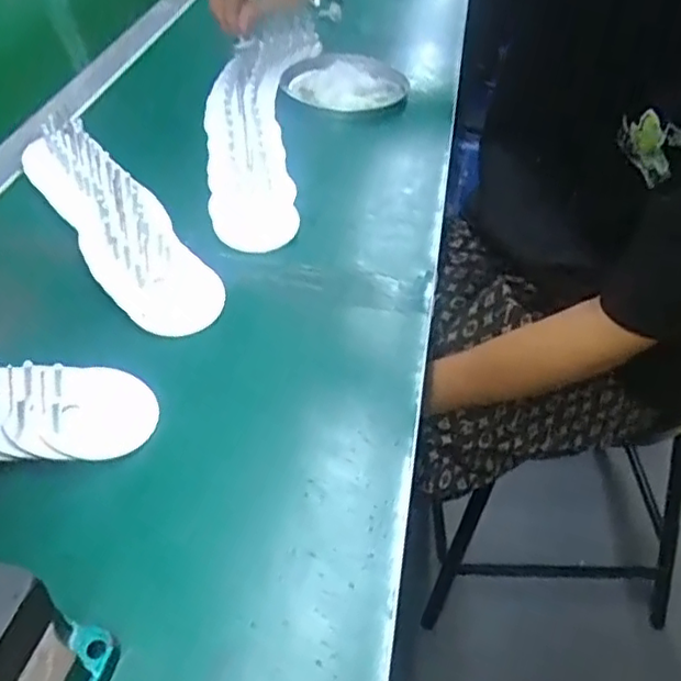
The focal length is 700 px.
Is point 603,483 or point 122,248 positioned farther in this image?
point 603,483

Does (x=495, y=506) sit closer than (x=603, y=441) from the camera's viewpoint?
No

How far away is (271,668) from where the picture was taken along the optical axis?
0.301 metres

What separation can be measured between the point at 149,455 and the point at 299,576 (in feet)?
0.344

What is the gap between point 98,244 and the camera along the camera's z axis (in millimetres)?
475

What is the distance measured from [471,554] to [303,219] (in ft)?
3.043

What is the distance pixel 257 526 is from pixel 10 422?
140mm

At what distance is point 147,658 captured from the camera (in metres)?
0.299

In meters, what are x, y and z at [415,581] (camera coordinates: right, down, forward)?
(0.116, 0.372, 1.086)

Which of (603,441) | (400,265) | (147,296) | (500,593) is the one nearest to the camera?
(147,296)

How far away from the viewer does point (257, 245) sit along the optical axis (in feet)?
1.674

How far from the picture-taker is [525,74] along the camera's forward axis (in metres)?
0.676

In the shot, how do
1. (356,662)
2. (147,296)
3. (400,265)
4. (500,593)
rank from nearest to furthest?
1. (356,662)
2. (147,296)
3. (400,265)
4. (500,593)

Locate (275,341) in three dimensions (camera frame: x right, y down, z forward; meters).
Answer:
(-0.041, 0.000, 0.444)

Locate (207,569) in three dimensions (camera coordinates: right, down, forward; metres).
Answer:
(-0.063, 0.108, 0.333)

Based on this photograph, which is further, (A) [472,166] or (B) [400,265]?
(A) [472,166]

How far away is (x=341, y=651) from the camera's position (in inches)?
11.94

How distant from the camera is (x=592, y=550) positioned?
1226mm

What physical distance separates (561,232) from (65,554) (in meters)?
0.578

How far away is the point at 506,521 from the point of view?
1.238 m

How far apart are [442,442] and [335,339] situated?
29.6 cm

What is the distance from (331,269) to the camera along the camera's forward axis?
0.502 metres

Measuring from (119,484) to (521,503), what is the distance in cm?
98.7
